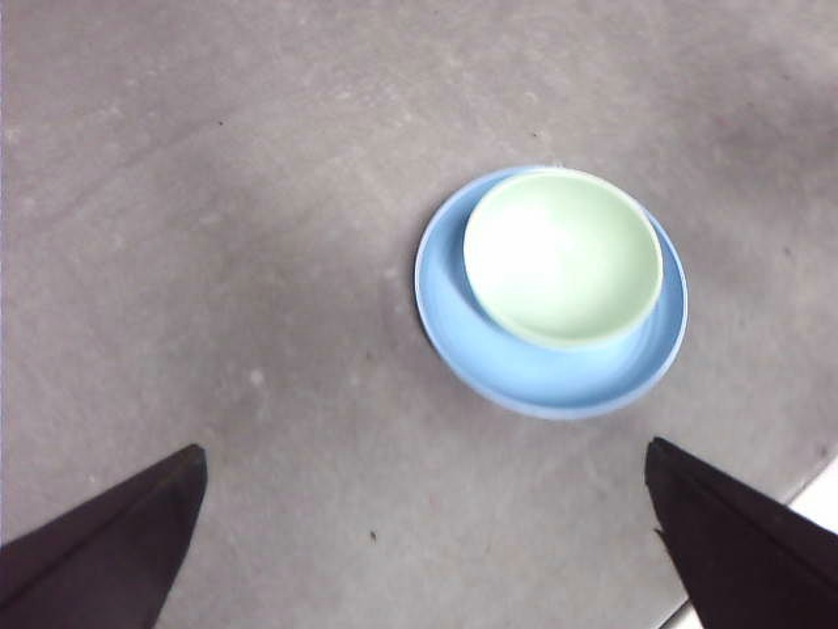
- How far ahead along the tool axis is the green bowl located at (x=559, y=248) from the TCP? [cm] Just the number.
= 35.1
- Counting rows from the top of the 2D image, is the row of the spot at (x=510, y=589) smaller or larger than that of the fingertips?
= larger
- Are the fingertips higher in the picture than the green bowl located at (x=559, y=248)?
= no
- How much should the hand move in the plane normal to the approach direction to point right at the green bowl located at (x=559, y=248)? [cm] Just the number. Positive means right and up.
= (+10.2, -4.3)
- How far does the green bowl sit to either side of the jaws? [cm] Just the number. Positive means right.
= +10.2
